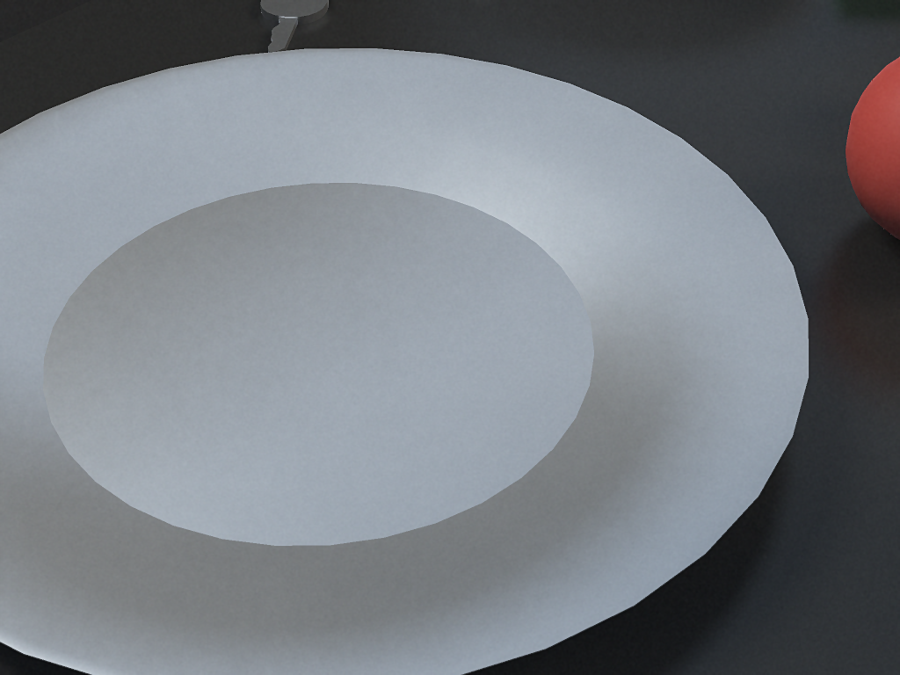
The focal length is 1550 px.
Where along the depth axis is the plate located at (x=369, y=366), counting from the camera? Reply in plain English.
The depth is 0.404 metres.

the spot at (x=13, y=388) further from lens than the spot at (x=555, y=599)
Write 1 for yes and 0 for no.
1

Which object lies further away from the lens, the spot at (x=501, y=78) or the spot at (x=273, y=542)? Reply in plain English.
The spot at (x=501, y=78) is the farther one.

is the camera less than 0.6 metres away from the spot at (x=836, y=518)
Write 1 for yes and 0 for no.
1

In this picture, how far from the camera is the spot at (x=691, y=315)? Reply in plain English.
0.406 metres, roughly.

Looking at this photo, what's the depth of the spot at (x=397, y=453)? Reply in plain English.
I'd estimate 0.380 metres.

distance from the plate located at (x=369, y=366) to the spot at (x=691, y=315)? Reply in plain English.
About 0.085 metres.

